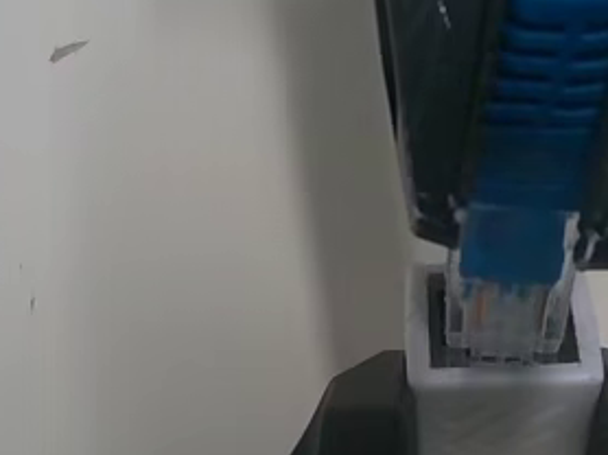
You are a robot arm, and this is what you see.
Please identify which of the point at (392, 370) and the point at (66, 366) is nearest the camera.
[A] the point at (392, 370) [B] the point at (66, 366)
[A]
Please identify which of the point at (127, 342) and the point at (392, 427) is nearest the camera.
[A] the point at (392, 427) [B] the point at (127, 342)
[A]
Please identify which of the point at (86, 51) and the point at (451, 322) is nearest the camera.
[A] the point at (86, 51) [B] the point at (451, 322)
[B]
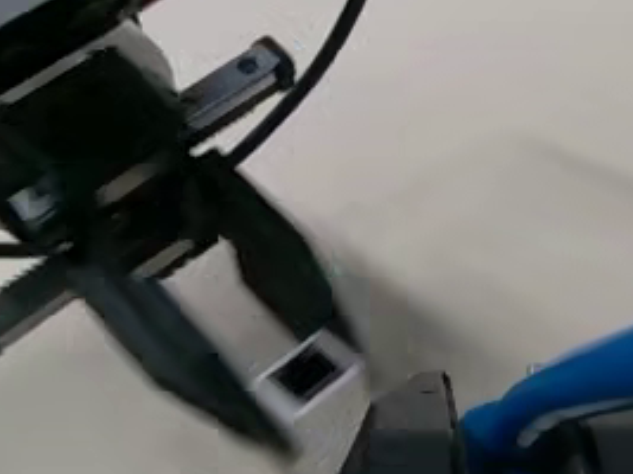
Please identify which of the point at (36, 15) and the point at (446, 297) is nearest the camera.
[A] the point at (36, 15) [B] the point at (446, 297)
[A]
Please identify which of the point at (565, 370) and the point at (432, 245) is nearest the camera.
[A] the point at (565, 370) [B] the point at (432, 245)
[A]
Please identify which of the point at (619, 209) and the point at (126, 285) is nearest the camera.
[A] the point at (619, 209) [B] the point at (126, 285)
[B]
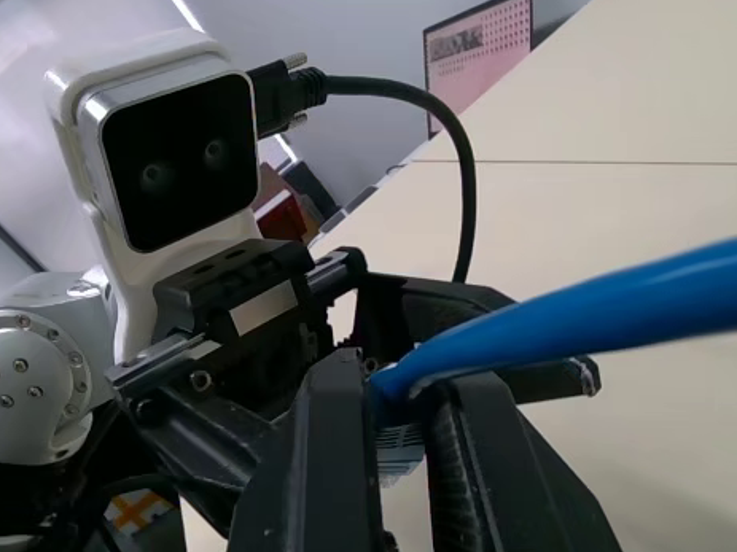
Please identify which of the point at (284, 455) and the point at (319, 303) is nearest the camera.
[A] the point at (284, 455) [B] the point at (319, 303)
[A]
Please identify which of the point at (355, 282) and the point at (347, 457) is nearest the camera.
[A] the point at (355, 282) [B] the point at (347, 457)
[B]
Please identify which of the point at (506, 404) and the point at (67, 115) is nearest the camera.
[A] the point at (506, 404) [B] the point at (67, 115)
[A]
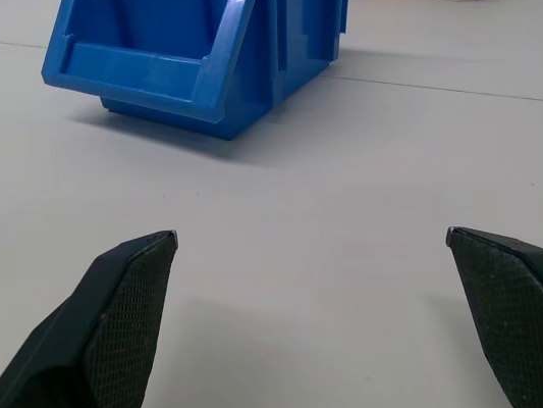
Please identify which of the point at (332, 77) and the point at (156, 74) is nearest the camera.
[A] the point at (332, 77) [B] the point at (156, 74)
[B]
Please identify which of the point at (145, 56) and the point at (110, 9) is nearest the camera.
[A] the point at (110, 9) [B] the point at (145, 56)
[B]
